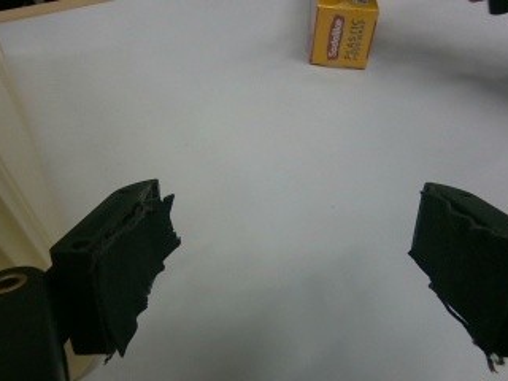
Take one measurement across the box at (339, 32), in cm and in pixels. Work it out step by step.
Actual span ~ 5.2 cm
Edges: (312, 32), (372, 34)
Apparent span = sqrt((372 - 312)**2 + (34 - 32)**2) = 60 px
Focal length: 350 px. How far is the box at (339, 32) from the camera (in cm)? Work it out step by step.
Distance = focal length * actual span / apparent span = 350 * 5.2 / 60 = 30.3 cm
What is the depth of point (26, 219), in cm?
9.6
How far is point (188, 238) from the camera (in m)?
0.192
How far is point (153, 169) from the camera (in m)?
0.228
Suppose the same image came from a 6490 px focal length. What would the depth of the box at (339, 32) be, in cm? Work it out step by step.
Distance = focal length * actual span / apparent span = 6490 * 5.2 / 60 = 562.5 cm
